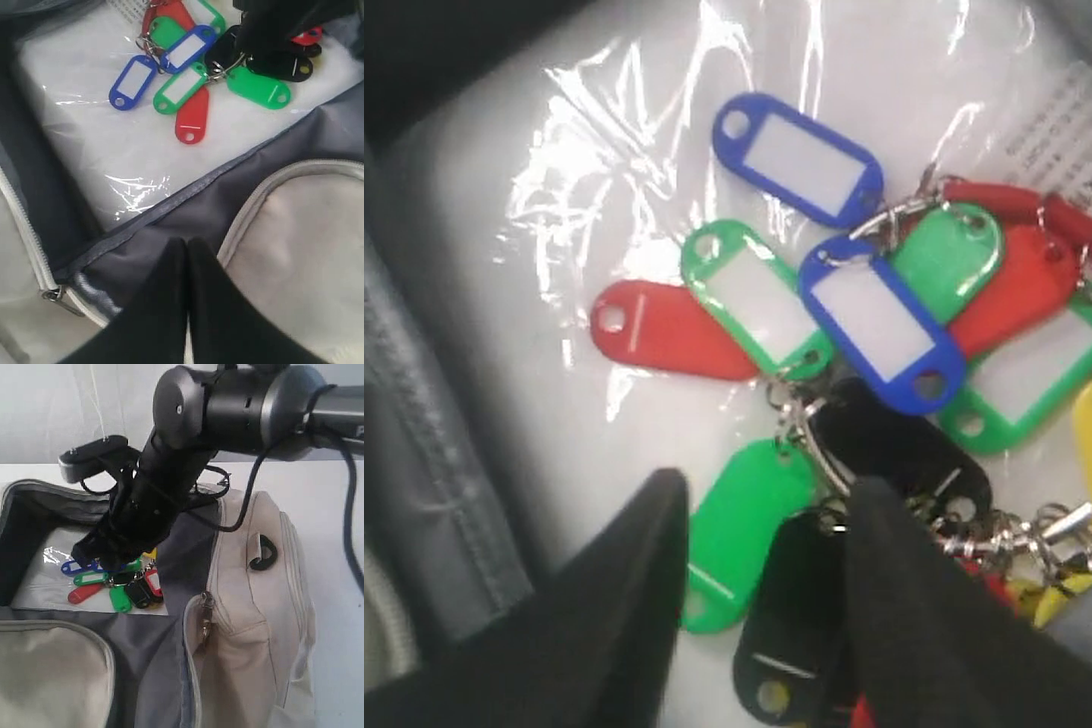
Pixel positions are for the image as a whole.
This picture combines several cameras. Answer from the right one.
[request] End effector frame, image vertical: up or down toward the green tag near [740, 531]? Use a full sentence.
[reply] To point straight at the green tag near [740, 531], the robot's hand shifts in its camera picture down.
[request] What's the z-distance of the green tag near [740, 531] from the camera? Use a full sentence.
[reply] The estimated depth of the green tag near [740, 531] from the camera is 170 millimeters.
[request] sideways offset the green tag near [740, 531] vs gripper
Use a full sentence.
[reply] Seen from the wrist camera, the green tag near [740, 531] is offset from the fingertips by 6 millimeters left.
